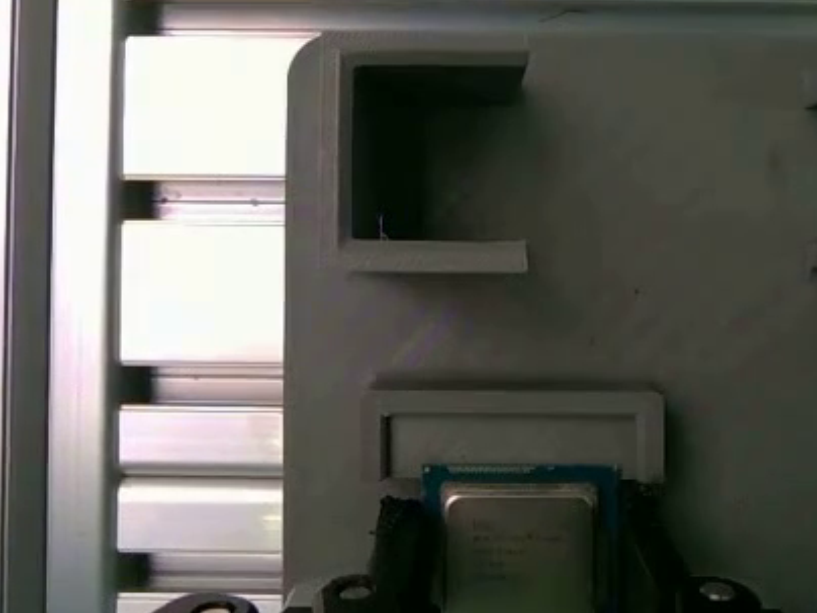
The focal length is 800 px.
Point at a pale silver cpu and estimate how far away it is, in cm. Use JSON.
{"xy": [520, 539], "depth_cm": 14.8}
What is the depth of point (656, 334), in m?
0.17
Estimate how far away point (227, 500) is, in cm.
17.2
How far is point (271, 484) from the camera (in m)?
0.17
